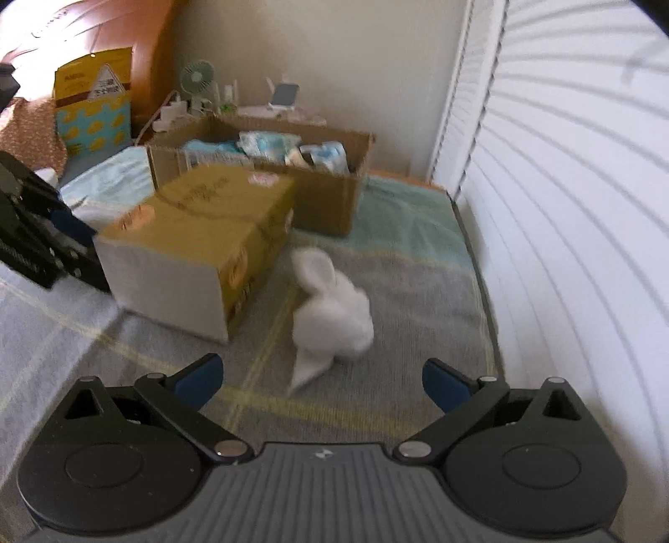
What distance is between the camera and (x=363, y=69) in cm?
74.7

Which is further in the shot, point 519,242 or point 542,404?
point 519,242

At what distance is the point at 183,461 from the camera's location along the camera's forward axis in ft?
0.161

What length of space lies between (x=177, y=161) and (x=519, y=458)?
327mm

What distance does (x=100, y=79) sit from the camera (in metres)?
0.556

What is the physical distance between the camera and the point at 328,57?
2.435 feet

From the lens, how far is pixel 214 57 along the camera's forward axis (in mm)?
772

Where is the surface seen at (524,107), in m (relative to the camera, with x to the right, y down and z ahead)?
(0.189, -0.170, 0.211)

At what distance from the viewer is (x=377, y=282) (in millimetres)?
232

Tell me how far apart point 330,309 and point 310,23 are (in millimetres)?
948

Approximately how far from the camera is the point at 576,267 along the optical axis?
0.134 metres

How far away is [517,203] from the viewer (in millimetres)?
222

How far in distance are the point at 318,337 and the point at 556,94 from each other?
0.251 m

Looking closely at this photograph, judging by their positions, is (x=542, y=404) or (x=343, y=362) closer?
(x=542, y=404)

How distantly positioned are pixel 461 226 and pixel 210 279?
0.312 m

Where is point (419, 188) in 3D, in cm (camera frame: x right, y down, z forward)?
(13.1, -13.6, 39.9)

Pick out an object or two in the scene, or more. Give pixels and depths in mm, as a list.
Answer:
- white cloth [335, 322]: 158 mm

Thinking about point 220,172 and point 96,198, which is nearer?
point 220,172
